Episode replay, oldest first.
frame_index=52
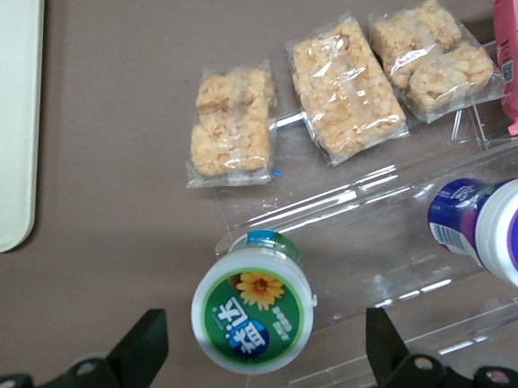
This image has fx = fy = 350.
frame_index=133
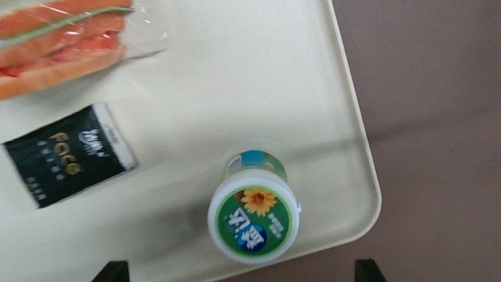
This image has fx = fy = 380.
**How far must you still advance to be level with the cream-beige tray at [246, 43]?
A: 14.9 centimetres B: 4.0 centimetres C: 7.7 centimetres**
A

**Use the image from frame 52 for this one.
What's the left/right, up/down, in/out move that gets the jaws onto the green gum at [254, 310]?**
0.7 centimetres to the left / 0.1 centimetres up / 0.2 centimetres back

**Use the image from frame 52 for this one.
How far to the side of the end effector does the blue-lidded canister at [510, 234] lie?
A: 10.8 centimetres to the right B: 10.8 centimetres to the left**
A

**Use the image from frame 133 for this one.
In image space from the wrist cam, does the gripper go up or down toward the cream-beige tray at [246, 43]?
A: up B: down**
A

